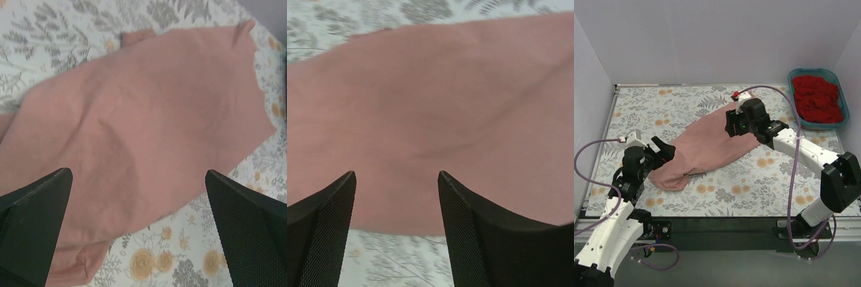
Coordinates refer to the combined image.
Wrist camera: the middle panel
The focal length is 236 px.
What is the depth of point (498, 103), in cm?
30.0
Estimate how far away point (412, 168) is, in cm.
30.8
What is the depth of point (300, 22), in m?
0.363
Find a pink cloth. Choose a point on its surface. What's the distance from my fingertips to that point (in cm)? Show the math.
Where the fingertips would meet: pixel (395, 176), depth ≈ 14.9 cm
Pink cloth: pixel (404, 101), depth ≈ 32.0 cm
Forward = object depth - fingertip depth = 32.0 - 14.9 = 17.1 cm
Right of the fingertips ≈ 1.0 cm
Down from the fingertips ≈ -7.9 cm
Total distance = sqrt(forward^2 + right^2 + down^2) = sqrt(17.1^2 + 1.0^2 + (-7.9)^2) = 18.9 cm
